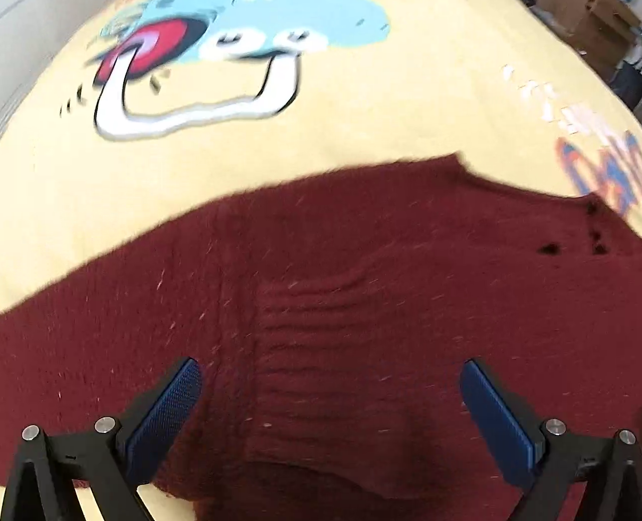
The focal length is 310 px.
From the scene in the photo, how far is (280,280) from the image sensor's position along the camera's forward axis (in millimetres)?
169

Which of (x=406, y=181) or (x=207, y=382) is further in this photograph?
(x=406, y=181)

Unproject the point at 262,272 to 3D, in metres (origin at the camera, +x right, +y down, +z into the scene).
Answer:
(-0.033, 0.007, 0.171)

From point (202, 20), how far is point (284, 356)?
52.5 cm

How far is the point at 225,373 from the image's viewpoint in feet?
0.483

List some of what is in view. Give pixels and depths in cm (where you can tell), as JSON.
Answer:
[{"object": "yellow bed cover", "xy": [376, 121], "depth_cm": 25.5}, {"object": "white wall", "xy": [0, 32]}, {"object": "dark red knit sweater", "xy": [326, 282], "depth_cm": 16.8}]

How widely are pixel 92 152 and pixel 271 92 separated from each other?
20.4 centimetres

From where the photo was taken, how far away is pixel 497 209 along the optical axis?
201 mm

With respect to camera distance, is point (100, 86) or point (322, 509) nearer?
point (322, 509)

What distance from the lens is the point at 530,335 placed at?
15.9 centimetres

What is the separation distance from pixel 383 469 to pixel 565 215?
0.253m

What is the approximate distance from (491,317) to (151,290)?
0.206m

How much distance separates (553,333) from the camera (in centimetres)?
16.0

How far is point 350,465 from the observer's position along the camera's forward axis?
128mm

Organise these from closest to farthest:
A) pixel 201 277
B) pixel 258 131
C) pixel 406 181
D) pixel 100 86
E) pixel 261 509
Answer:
pixel 261 509 < pixel 201 277 < pixel 406 181 < pixel 258 131 < pixel 100 86

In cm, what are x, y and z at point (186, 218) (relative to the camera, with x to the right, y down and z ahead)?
(-8.7, -2.7, 18.4)

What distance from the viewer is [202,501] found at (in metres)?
0.121

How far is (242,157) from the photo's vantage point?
23.9 centimetres
